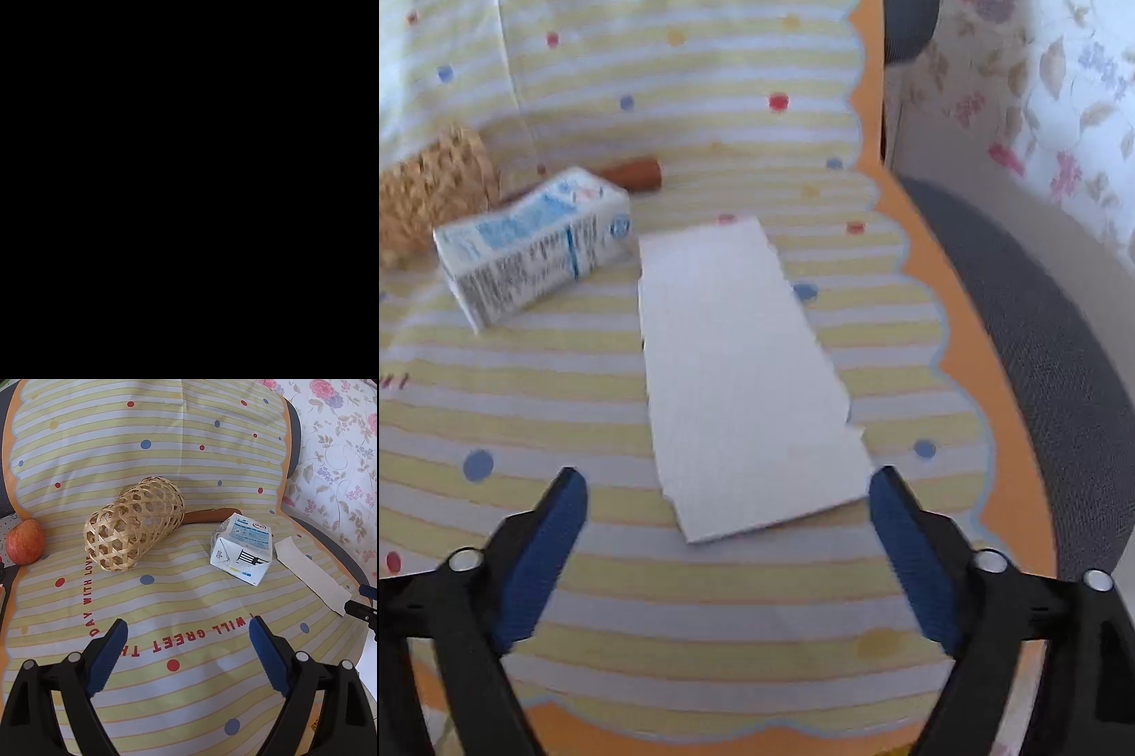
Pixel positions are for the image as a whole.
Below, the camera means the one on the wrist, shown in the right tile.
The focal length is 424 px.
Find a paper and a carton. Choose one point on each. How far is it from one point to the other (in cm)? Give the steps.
Paper: at (742, 377), depth ≈ 17.9 cm
Carton: at (537, 249), depth ≈ 19.4 cm
Gap across the image ≈ 12.1 cm
Depth gap = 19.4 - 17.9 = 1.5 cm
Total distance = √(gap across the image² + depth gap²) = √(12.1² + 1.5²) = 12.2 cm
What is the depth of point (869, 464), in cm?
14.8
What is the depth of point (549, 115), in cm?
28.2
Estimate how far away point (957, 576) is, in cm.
6.6
